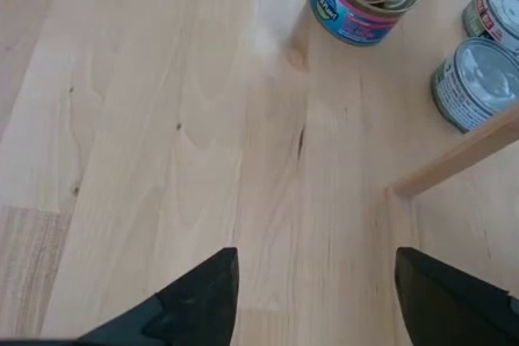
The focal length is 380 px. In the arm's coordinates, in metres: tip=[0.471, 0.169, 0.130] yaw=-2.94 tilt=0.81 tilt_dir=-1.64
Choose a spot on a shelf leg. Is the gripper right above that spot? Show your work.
Shelf leg: pixel (485, 138)
Where the gripper would land: (237, 324)
Offset right in the picture ~ 0.119 m
Offset up in the picture ~ 0.091 m
Picture right, in the arm's axes = (cos(yaw), sin(yaw)) = (cos(-2.94), sin(-2.94)) = (-0.980, -0.200)
Picture up, in the arm's axes = (-sin(yaw), cos(yaw)) = (0.200, -0.980)
Move = offset right * picture right + offset up * picture up = 0.119 * (-0.980, -0.200) + 0.091 * (0.200, -0.980) = (-0.098, -0.113) m
New position = tip + move = (0.471, 0.169) + (-0.098, -0.113) = (0.373, 0.056) m
Length of the move = sqrt((-0.098)**2 + (-0.113)**2) = 0.150 m
Lined up (within 0.02 m)? 0.150 >= 0.02, so no
